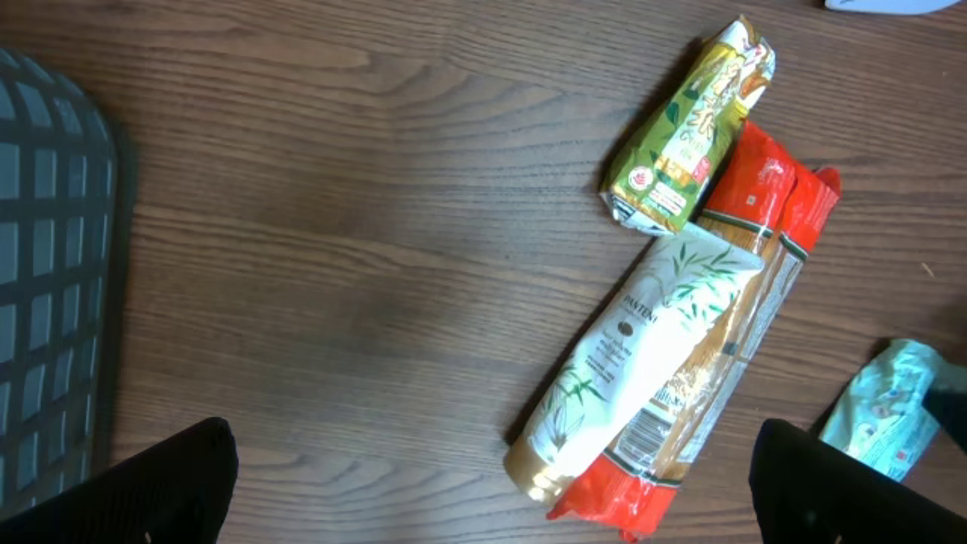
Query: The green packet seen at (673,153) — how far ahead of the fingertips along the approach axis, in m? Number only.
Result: 0.232
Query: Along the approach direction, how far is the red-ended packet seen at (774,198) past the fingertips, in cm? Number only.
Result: 22.6
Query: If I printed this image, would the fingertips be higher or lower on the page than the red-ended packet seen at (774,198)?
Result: lower
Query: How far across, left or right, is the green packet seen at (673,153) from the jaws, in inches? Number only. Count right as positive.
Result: +4.5
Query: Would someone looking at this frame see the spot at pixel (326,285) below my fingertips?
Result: no
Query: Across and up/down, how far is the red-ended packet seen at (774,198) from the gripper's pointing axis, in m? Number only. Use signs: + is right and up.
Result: +0.182, -0.020
